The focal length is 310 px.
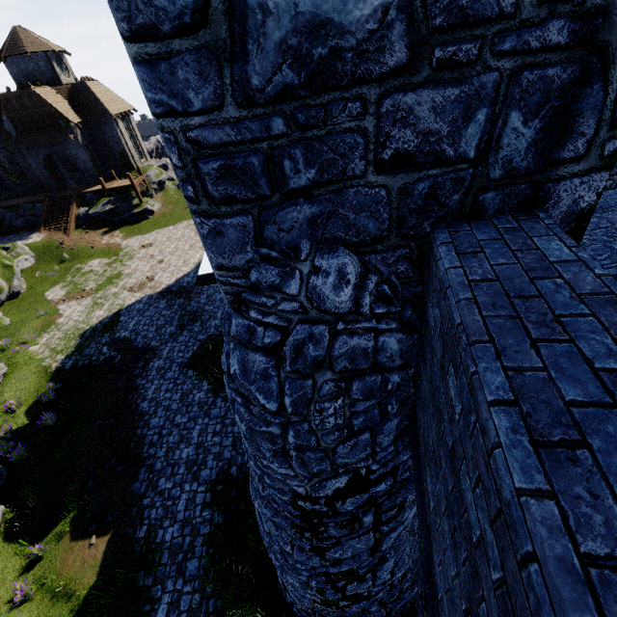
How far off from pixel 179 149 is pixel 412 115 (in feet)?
5.67

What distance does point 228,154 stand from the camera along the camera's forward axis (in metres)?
2.28

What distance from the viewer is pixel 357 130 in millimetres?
2268

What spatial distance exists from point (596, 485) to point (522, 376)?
1.59ft

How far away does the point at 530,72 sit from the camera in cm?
216

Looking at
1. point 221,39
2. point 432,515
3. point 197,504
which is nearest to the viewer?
point 221,39

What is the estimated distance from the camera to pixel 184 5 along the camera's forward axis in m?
1.78

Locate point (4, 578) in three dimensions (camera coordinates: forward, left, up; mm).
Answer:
(9883, 9744, -8663)

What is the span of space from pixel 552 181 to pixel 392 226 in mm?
1324

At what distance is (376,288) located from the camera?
303cm

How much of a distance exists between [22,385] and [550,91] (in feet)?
71.6

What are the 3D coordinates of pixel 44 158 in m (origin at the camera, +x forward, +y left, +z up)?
(32.38, 27.67, 15.73)

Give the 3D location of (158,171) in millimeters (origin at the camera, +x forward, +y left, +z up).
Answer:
(37281, 18116, 16602)

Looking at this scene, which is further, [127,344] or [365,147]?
[127,344]

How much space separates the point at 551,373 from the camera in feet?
4.81

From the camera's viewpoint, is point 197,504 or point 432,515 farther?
point 197,504

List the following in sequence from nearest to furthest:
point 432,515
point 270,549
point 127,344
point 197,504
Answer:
point 432,515 < point 270,549 < point 197,504 < point 127,344

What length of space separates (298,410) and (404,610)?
906 cm

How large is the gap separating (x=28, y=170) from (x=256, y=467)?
47825 millimetres

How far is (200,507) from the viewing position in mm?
10992

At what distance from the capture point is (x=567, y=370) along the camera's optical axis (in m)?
1.46

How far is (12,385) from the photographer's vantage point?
1622 cm

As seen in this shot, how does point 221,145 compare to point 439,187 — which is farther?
point 439,187
